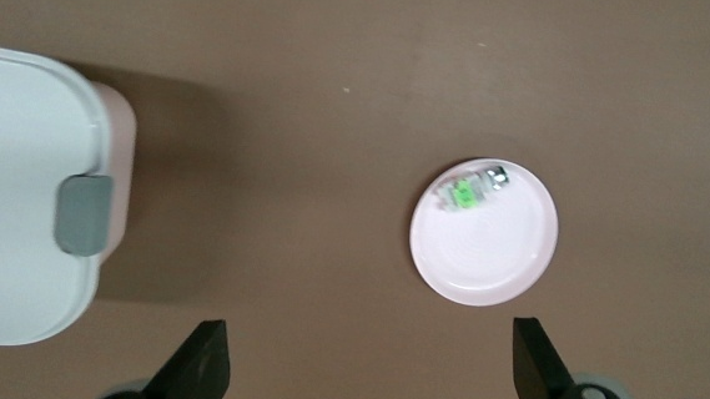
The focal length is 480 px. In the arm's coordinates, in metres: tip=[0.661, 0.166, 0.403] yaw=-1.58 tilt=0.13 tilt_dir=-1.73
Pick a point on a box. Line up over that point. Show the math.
Box: pixel (39, 198)
Where the gripper would land: (344, 155)
Error right in the image ≈ -0.241 m
Error up in the image ≈ -0.002 m
Image right, in the arm's axes = (cos(yaw), sin(yaw)) = (cos(-1.58), sin(-1.58)) = (-0.009, -1.000)
Image up, in the arm's axes = (-sin(yaw), cos(yaw)) = (1.000, -0.009)
Move = error right × image right + error up × image up = -0.241 × (-0.009, -1.000) + (-0.002) × (1.000, -0.009) = (0.000, 0.241) m
Target = tip + move = (0.661, 0.166) + (0.000, 0.241) = (0.661, 0.407) m
Distance to move = √(0.000² + 0.241²) = 0.241 m
Lined up before moving (within 0.02 m)? 0.241 ≥ 0.02, so no
